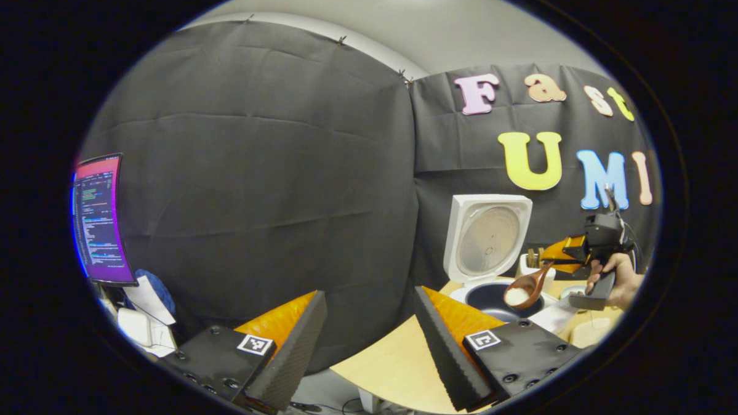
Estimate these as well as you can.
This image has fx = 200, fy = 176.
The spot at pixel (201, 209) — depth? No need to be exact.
about 43 cm

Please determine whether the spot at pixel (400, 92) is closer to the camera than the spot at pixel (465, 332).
no

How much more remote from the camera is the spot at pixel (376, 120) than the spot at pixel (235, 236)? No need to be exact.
about 47 cm

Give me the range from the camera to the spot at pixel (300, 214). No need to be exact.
about 68 cm

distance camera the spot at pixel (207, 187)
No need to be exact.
about 44 cm

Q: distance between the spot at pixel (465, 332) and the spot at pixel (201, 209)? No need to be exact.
about 66 cm

